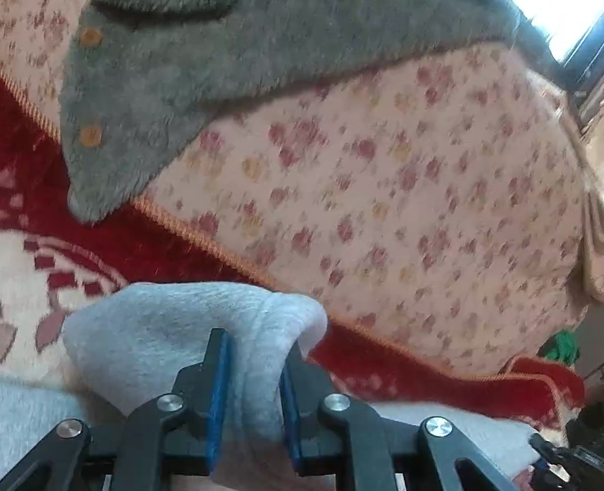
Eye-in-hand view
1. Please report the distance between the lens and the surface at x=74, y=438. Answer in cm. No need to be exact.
The camera is 6 centimetres from the surface at x=74, y=438.
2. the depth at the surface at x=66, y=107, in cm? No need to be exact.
Somewhere near 27 centimetres.
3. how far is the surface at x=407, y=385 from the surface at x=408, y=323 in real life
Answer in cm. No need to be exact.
10 centimetres
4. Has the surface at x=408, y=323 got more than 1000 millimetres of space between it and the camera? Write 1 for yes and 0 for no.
0
